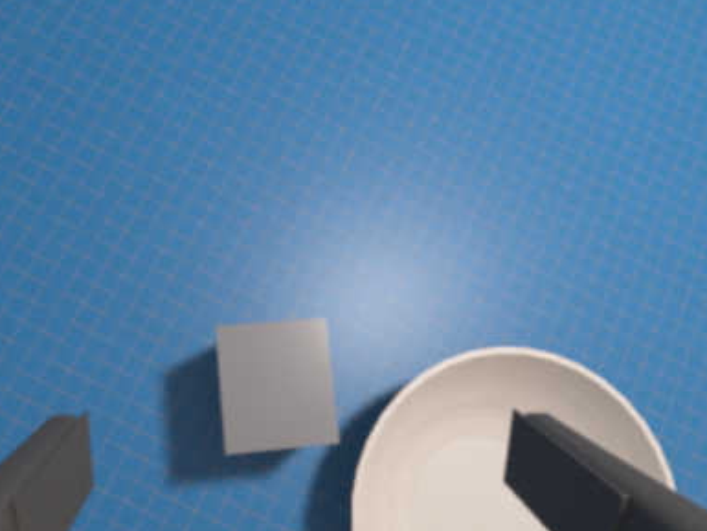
Input: Say the depth of the block near (276, 384).
A) 30.0 cm
B) 14.9 cm
C) 42.6 cm
D) 21.1 cm
Output: D
Input: Where along the depth axis is the point at (140, 362), counting from the camera?
A) 25.4 cm
B) 11.8 cm
Output: A
Input: Estimate how far from the lens the point at (311, 219) is.
A) 30.2 cm
B) 20.3 cm
Output: A
Input: Give the depth of the point at (432, 397) relative to the camera.
A) 13.4 cm
B) 26.8 cm
Output: B
